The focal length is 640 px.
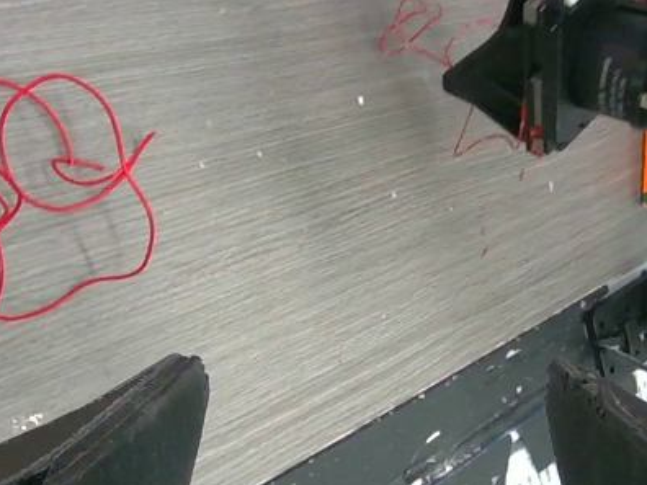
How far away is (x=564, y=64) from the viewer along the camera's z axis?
30.1 centimetres

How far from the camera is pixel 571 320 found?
0.498 m

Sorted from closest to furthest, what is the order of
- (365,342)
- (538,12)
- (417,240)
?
1. (538,12)
2. (365,342)
3. (417,240)

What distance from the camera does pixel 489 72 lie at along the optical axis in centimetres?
36.5

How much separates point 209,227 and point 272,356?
0.078m

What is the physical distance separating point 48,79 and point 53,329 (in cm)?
11.4

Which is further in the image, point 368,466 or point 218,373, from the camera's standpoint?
point 368,466

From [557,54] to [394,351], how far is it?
201mm

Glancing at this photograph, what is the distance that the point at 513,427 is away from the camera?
1.485ft

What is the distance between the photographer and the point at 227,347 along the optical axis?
1.132ft

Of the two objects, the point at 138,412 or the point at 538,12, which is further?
the point at 538,12

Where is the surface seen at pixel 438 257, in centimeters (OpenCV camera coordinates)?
(7.8, 1.0, 42.8)

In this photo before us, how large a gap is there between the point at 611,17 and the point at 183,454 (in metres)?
0.273

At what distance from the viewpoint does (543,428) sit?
1.535 ft

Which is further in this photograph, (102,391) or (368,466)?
(368,466)

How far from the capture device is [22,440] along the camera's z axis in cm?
9.5

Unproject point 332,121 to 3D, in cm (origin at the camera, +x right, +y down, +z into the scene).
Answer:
(0.6, -7.2, 39.1)

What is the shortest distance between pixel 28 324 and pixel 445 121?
0.929 ft

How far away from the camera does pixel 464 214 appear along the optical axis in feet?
1.454

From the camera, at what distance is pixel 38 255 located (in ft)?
0.989

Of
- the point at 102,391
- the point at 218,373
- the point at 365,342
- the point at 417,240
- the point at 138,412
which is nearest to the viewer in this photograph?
the point at 138,412

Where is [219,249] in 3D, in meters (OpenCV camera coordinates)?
(-0.054, 0.004, 0.347)

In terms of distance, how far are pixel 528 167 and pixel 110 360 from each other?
0.328 m
